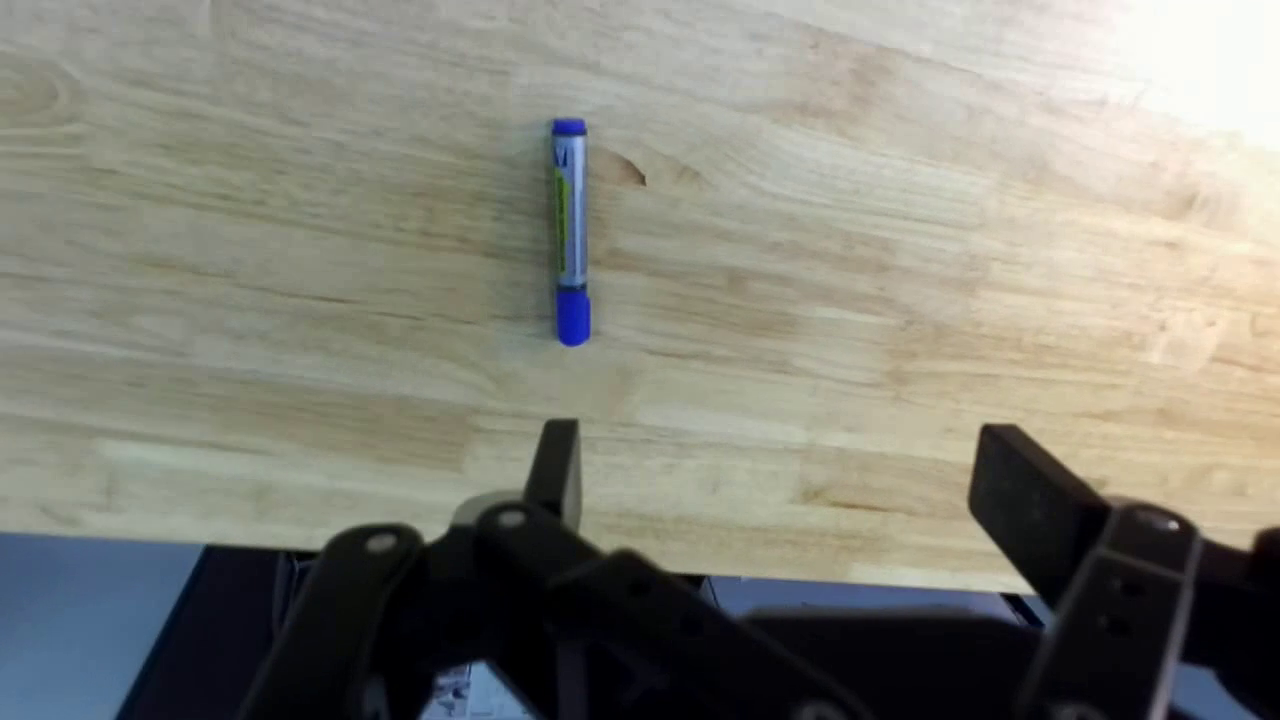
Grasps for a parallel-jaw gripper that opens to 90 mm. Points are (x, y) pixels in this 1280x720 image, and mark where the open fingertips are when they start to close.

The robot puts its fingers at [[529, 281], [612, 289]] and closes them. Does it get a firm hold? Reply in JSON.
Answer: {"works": true}

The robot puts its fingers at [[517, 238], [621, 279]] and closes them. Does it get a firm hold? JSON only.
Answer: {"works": true}

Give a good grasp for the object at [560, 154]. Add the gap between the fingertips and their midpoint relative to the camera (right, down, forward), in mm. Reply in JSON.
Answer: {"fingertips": [[535, 236], [600, 234]], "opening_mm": 37, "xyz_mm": [-43, -74, 419]}

